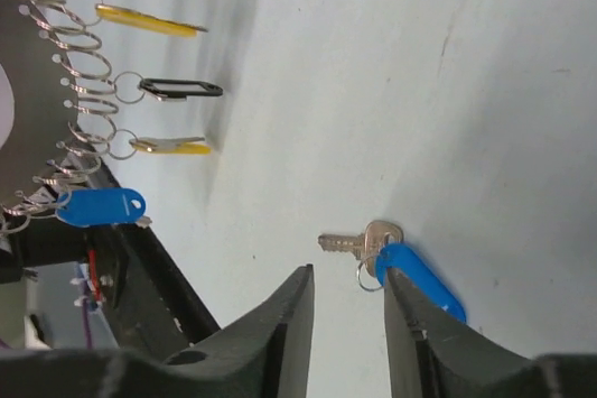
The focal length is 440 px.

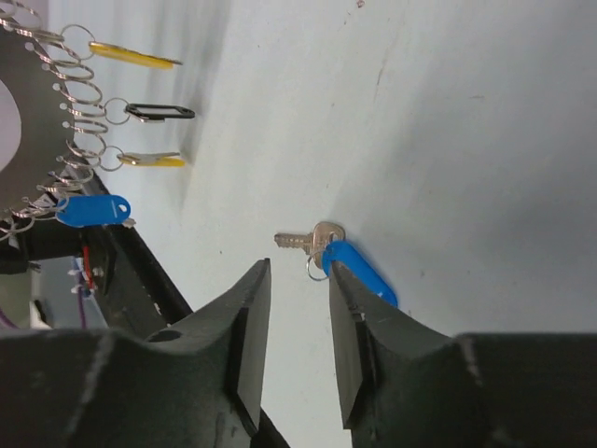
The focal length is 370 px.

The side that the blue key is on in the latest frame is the left.
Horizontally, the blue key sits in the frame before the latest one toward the left.
